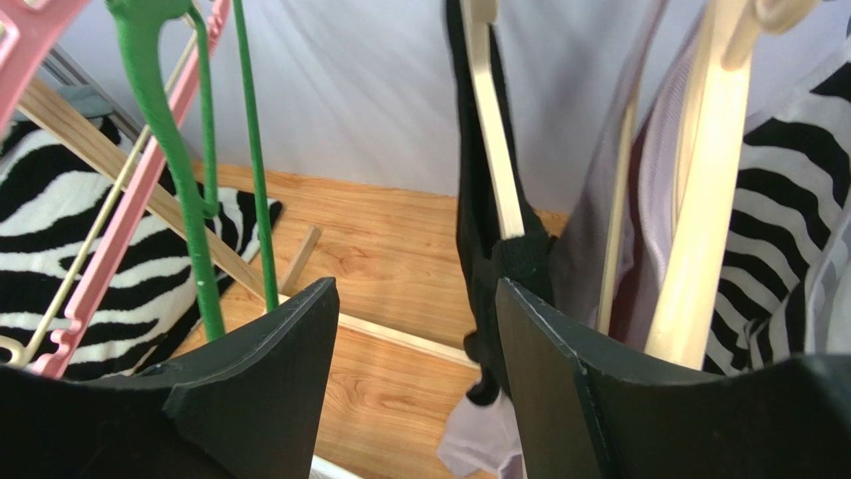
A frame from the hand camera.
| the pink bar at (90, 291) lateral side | Left |
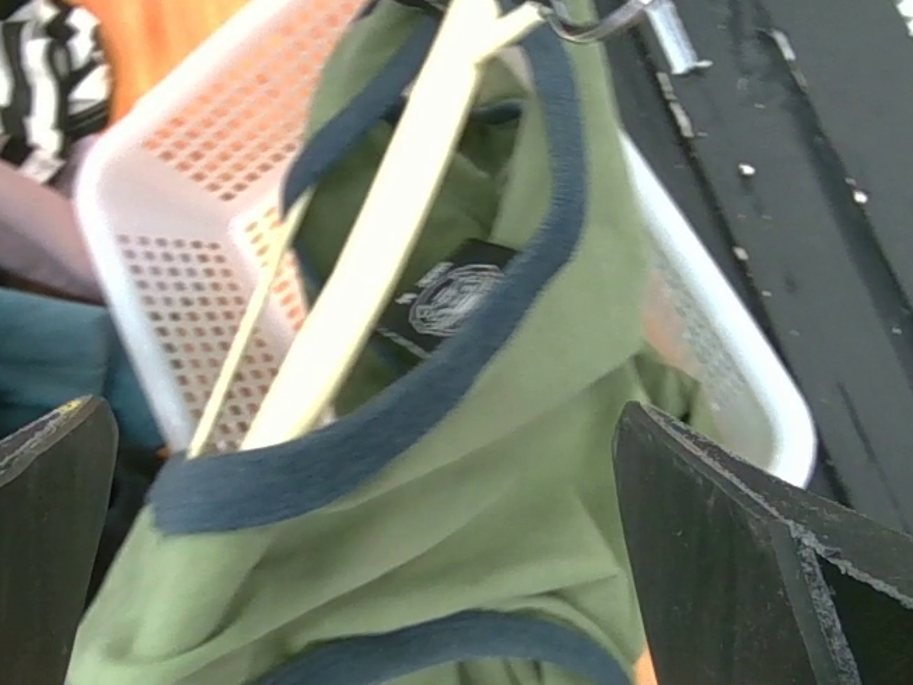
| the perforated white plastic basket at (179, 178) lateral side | Left |
